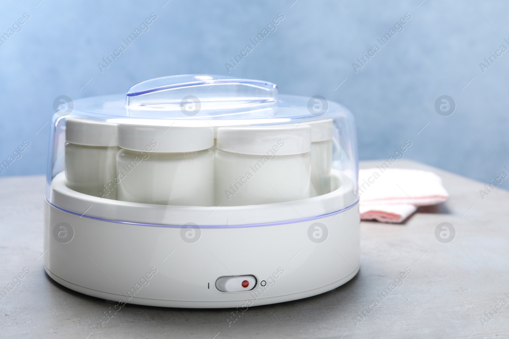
### Which is the bigger of the two objects in reality, the white jar lid @ (165,137) or the white plastic base @ (201,261)?
white plastic base

### Which has the larger depth value, the yogurt maker @ (201,194) or the folded kitchen towel @ (397,193)?
folded kitchen towel

### How much length does the clear plastic lid @ (201,148) have (cm)?
23.2

### Is the width of the yogurt maker @ (201,194) above 10 centimeters?
yes

